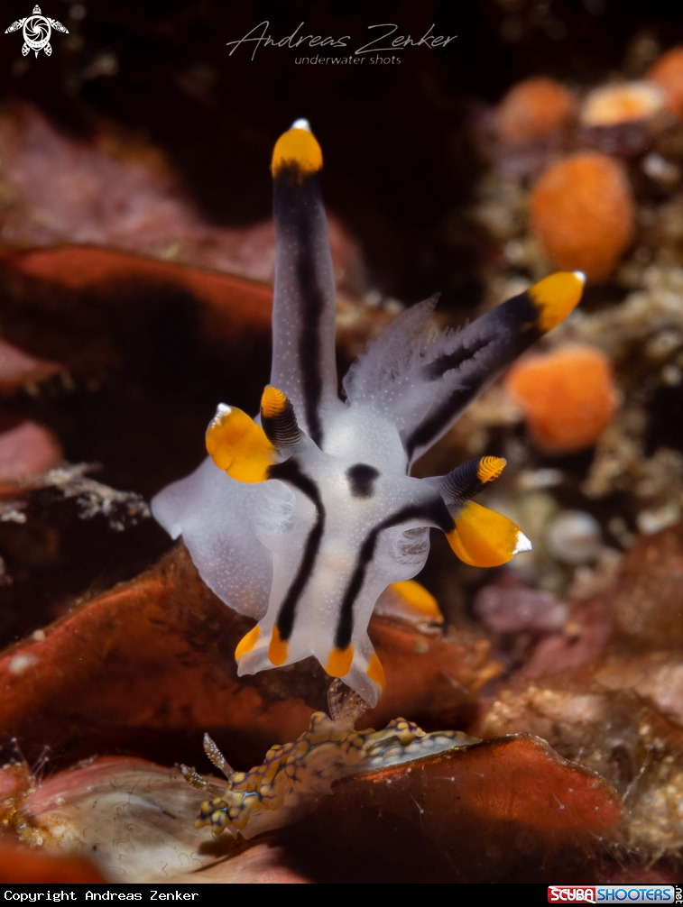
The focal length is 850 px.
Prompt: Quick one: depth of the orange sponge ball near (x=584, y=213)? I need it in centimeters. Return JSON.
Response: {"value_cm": 2.8}

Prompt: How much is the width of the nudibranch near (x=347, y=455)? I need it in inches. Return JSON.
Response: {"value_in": 0.3}

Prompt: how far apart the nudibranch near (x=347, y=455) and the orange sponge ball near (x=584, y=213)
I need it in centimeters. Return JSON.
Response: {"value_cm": 1.5}

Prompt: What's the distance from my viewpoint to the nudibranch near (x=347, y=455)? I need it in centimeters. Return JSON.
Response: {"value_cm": 1.7}

